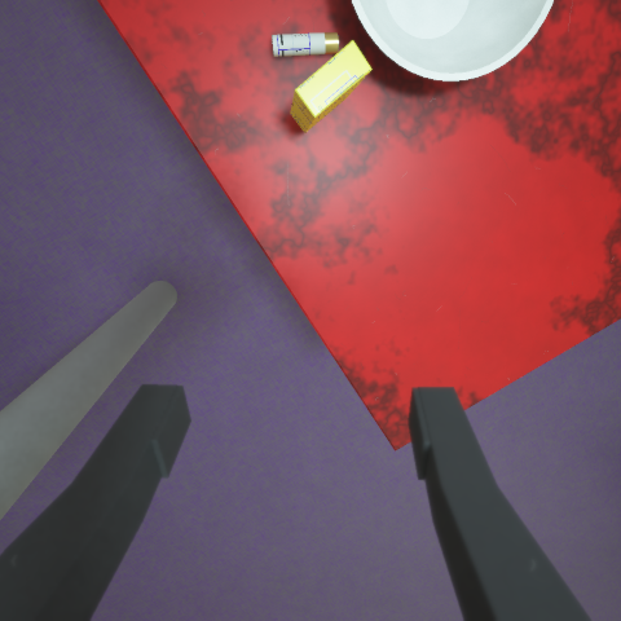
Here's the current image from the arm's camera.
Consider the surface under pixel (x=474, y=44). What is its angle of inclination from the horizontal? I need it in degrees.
55
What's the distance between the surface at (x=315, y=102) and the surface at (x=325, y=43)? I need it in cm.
10.5
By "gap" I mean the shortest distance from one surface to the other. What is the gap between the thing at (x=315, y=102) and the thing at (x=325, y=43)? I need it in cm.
1.5
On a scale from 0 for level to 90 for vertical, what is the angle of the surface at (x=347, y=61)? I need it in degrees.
0
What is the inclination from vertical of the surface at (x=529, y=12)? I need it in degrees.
25
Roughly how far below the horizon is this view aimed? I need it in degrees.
72
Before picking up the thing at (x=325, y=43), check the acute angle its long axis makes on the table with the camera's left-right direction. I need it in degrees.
5
